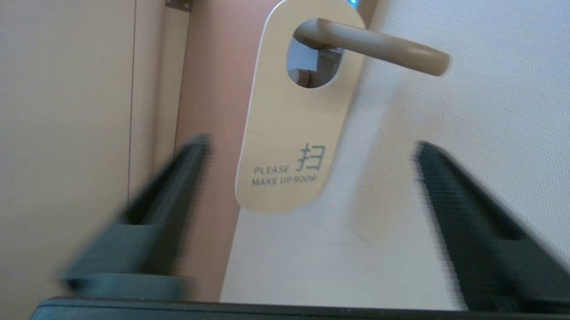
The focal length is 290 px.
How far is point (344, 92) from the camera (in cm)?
25.2
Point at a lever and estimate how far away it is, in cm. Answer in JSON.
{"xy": [378, 46], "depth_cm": 18.1}
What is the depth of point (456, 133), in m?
0.211
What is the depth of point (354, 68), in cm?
24.7
